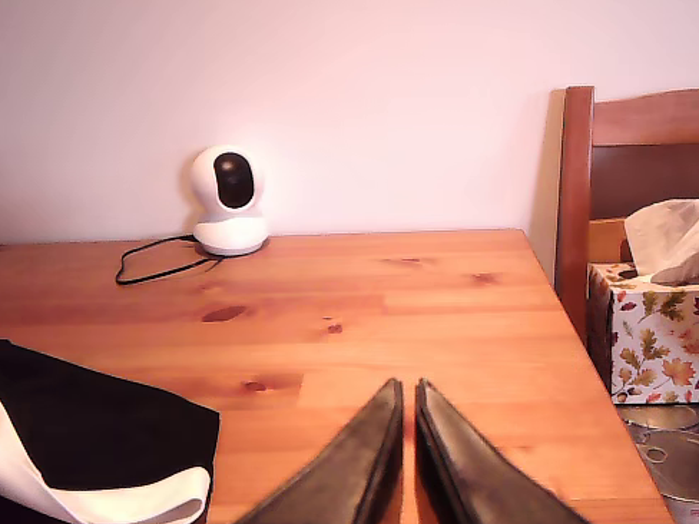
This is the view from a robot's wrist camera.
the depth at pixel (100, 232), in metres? 0.821 m
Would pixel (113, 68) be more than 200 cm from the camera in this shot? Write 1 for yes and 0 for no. 0
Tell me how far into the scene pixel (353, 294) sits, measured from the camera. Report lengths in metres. 0.646 m
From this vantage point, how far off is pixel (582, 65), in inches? 28.0 in
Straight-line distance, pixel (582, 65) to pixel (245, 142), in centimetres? 39.4 cm
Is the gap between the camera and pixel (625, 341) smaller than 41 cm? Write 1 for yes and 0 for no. 0
